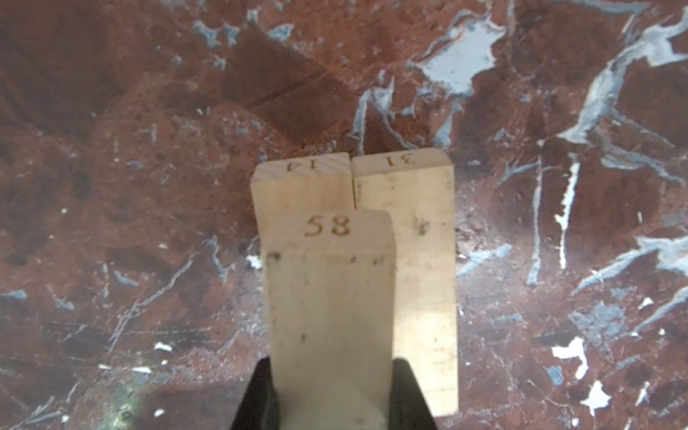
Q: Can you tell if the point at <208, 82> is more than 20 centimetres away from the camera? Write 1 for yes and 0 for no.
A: 0
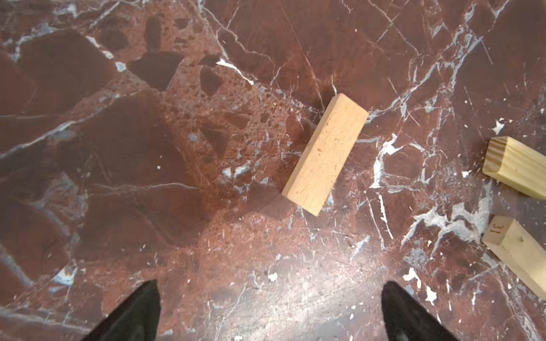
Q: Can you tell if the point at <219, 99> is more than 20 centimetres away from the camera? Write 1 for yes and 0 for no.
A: 0
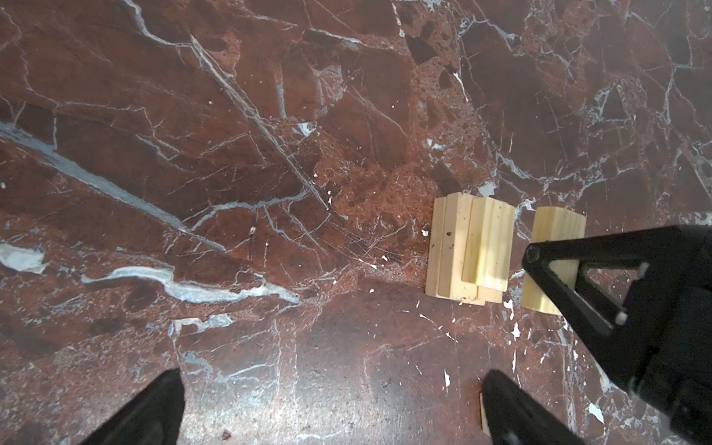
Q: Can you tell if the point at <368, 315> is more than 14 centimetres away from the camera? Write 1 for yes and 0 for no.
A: 1
